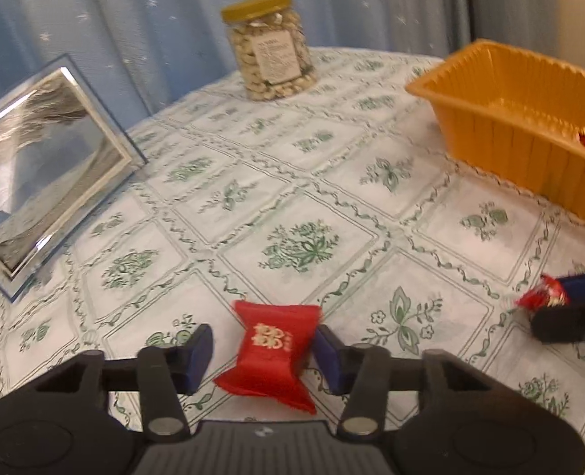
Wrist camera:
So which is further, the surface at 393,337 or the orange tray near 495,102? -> the orange tray near 495,102
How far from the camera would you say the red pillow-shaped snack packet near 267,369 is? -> 5.2 inches
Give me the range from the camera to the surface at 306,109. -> 14.5 inches
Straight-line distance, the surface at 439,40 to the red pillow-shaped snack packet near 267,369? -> 51.8 inches
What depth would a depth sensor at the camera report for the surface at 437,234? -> 8.0 inches
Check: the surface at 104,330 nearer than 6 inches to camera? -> no
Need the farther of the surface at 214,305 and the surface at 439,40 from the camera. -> the surface at 439,40
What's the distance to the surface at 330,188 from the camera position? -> 10.1 inches
